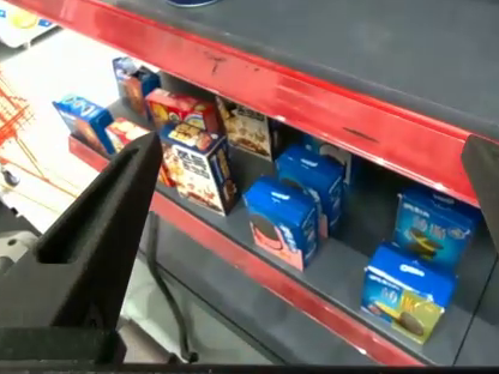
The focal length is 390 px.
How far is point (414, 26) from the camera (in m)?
0.266
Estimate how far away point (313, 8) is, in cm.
30.0
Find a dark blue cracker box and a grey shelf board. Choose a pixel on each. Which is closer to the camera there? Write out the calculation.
Dark blue cracker box: pixel (407, 290), depth: about 40.6 cm
Grey shelf board: pixel (431, 25), depth: about 26.4 cm
Compare the depths: 26.4 < 40.6
Closer: grey shelf board
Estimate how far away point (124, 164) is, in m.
0.103
